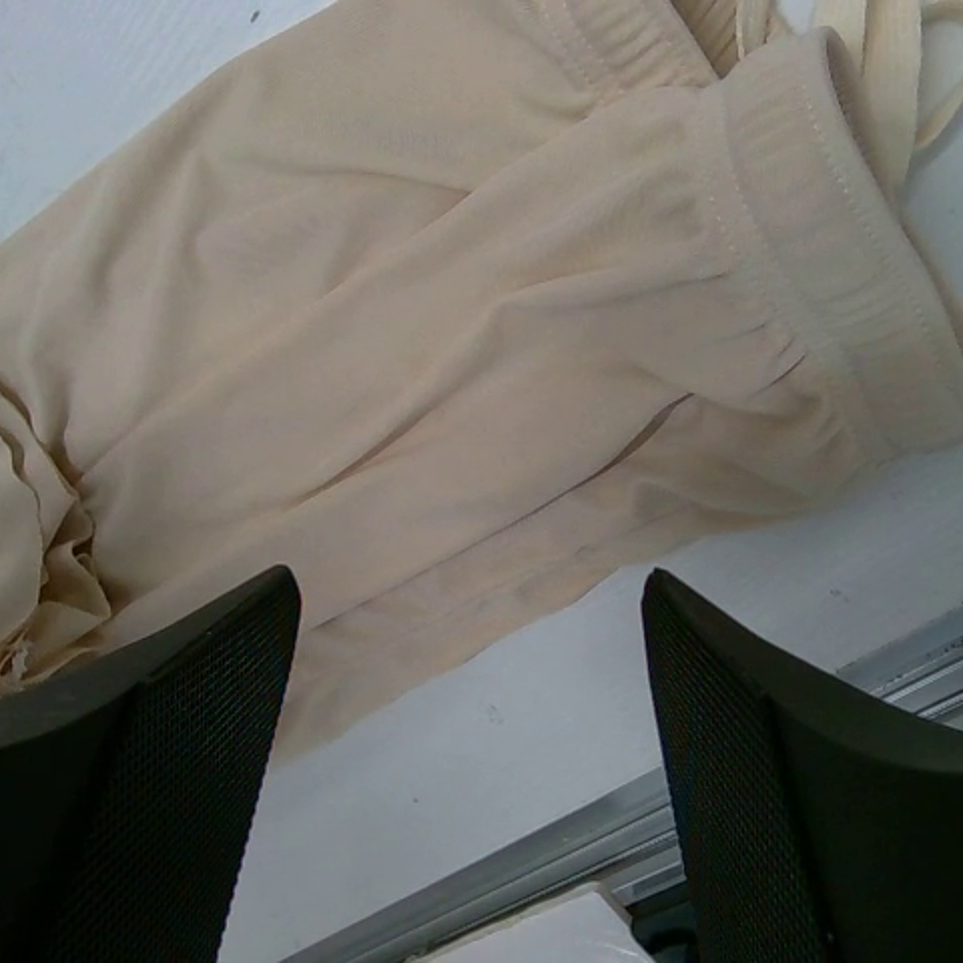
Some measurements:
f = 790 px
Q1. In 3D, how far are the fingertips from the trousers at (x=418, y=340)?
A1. That's about 14.4 centimetres.

